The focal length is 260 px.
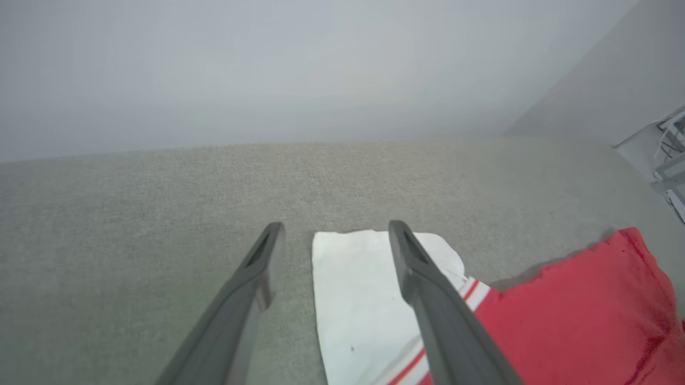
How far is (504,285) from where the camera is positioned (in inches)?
10.34

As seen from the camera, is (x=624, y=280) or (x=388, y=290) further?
(x=624, y=280)

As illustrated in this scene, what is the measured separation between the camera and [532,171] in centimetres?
41.6

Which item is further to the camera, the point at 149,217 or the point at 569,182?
the point at 569,182

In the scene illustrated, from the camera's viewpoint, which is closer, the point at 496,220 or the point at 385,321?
the point at 385,321

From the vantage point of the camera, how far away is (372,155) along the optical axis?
12.68 inches

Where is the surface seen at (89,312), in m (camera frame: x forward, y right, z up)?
(0.162, -0.166, -0.070)

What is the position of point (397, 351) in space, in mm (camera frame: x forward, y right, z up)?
(196, 41, -112)

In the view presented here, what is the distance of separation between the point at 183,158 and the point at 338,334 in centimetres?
21.5

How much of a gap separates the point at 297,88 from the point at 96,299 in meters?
0.335

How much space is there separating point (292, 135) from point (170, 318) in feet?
1.156

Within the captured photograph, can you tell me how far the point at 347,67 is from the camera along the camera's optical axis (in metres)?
0.372

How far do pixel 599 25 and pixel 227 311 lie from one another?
651 mm

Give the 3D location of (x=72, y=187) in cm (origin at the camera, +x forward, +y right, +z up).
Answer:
(20.4, -22.3, 1.4)

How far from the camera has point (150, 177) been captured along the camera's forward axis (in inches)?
8.97

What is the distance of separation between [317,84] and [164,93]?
20.8cm

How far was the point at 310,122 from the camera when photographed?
0.446 m

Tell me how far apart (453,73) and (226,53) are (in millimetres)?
347

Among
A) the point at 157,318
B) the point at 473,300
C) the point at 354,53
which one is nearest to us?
the point at 157,318

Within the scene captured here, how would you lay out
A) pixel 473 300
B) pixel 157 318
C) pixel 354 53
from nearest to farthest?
pixel 157 318 < pixel 473 300 < pixel 354 53

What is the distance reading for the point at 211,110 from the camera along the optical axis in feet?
1.248

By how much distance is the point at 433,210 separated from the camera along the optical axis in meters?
0.295

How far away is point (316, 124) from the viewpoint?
45.3 centimetres
